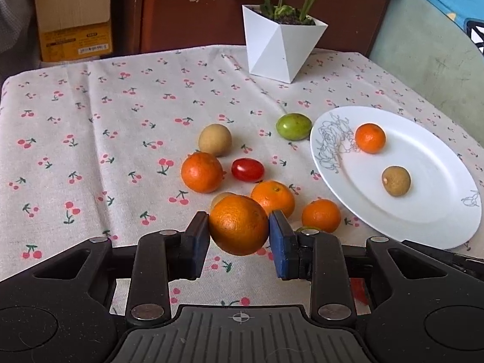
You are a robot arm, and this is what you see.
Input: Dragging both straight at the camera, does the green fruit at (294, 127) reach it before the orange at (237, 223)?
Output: No
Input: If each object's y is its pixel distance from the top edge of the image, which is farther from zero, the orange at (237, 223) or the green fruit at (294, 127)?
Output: The orange
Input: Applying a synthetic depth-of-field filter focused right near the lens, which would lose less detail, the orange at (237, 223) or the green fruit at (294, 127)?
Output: The orange
